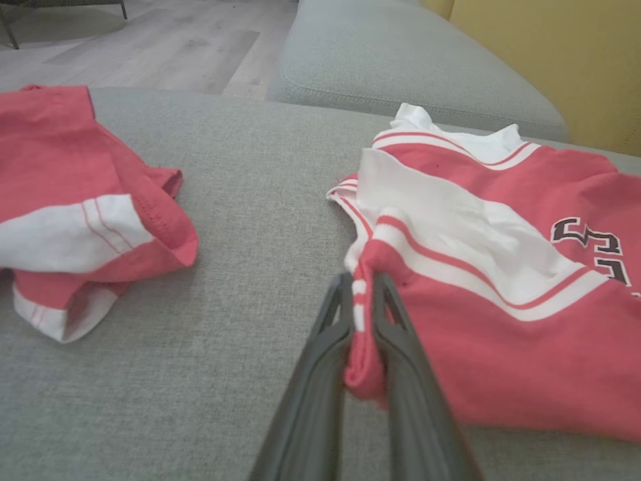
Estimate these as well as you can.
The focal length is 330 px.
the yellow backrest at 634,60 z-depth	47.2 cm.
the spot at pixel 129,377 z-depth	13.8 cm.
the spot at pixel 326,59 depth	56.9 cm.
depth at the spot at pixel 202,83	135.5 cm.
